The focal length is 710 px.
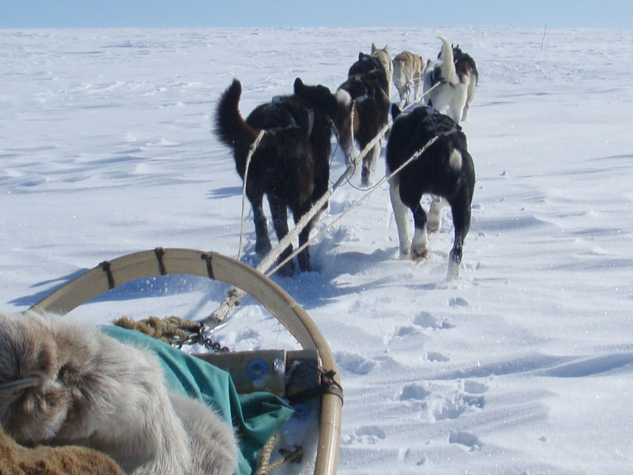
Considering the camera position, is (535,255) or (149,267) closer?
(149,267)

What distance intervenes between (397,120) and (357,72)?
13.2 feet

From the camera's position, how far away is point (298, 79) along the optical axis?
5315mm

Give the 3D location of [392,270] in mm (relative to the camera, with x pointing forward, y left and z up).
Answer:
(4602, -487, -213)

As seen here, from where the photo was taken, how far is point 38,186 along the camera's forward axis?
7.22 meters

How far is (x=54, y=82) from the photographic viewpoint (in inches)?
684

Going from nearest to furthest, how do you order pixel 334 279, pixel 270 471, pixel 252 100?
pixel 270 471 → pixel 334 279 → pixel 252 100

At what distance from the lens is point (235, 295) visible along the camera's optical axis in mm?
2533

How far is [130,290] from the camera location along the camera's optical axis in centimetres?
426

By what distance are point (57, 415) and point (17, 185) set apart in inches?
273

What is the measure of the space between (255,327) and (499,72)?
16457 mm

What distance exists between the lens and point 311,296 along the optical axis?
4.17 metres

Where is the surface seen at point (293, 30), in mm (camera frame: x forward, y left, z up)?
(37553, 1223, 10823)

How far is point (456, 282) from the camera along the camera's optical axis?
13.9ft

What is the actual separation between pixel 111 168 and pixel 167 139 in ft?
6.83

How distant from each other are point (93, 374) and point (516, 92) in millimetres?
14799

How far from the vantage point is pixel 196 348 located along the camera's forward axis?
334cm

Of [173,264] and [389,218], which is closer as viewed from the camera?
[173,264]

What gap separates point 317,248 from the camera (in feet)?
16.8

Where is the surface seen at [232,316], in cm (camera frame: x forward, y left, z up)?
(379, 45, -43)

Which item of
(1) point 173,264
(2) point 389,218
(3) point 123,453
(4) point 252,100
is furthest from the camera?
(4) point 252,100

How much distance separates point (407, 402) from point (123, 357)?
185 centimetres

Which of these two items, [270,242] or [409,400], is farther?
[270,242]
